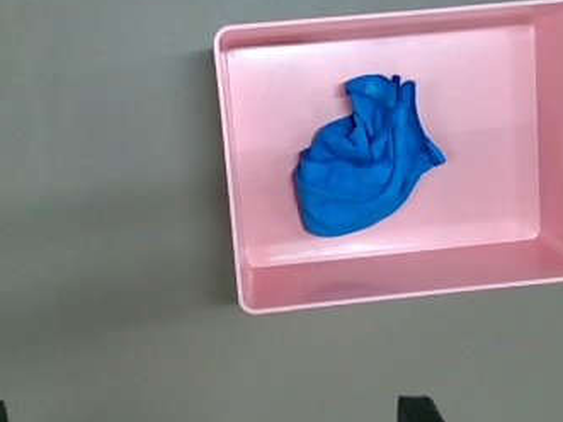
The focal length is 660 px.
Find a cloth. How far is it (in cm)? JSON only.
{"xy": [363, 167], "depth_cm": 61.9}
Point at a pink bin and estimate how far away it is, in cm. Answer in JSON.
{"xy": [509, 211], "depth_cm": 65.7}
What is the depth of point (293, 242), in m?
0.654
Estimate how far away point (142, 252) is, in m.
0.649
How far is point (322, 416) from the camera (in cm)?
68.2
